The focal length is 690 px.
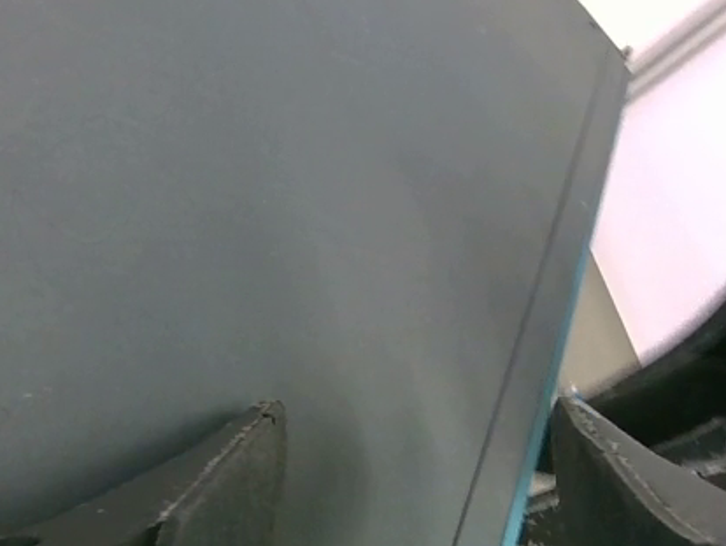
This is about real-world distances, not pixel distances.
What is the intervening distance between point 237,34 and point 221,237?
0.065 m

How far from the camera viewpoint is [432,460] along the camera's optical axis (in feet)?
0.580

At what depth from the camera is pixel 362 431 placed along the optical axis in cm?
16.7

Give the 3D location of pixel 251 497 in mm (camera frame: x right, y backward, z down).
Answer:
(-20, -121, 40)

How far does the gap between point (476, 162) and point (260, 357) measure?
0.120 metres

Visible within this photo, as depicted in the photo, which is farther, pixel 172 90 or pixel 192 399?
pixel 172 90

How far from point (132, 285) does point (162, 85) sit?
5.5cm

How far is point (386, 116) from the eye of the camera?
22.2cm

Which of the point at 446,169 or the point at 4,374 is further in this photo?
the point at 446,169

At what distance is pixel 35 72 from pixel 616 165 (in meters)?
0.871

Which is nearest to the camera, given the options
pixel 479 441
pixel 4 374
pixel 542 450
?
pixel 4 374

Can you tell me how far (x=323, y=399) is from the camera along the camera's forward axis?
16.4cm

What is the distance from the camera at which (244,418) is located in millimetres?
131

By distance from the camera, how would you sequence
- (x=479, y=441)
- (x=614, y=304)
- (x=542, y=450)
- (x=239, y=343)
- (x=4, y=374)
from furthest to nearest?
(x=614, y=304) > (x=542, y=450) > (x=479, y=441) > (x=239, y=343) > (x=4, y=374)

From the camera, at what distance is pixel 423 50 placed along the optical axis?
0.250 metres

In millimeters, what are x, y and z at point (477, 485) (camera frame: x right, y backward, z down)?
(31, -182, 58)

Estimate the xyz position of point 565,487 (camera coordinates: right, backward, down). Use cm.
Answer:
(4.0, -13.0, 4.2)

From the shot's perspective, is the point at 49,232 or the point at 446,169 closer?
the point at 49,232

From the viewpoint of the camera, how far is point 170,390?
14.3 cm

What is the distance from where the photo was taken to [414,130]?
0.228m

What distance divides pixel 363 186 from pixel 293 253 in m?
0.037

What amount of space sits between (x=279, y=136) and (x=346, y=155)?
0.86 inches

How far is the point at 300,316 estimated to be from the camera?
0.170m
